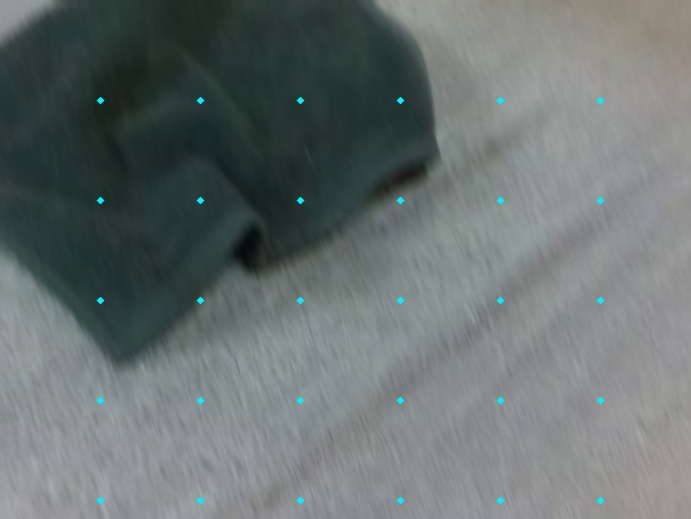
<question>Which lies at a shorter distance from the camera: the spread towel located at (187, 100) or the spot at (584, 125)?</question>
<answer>The nearer one is the spread towel located at (187, 100).</answer>
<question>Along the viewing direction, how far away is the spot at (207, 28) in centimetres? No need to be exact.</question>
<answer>Close to 49 cm.</answer>
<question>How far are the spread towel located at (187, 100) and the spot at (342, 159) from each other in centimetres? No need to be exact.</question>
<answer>It's about 8 cm.</answer>
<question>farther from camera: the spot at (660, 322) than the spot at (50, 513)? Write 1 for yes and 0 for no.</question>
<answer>1</answer>
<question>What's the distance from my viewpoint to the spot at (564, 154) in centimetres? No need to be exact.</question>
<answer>Looks like 53 cm.</answer>
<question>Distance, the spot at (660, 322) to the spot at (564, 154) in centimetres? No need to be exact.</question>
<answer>About 11 cm apart.</answer>
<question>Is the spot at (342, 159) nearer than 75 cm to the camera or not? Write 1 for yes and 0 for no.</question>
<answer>1</answer>
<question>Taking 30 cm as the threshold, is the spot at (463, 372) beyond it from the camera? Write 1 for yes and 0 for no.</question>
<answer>1</answer>
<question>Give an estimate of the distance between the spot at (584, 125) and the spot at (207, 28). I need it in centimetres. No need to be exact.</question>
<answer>My estimate is 22 cm.</answer>
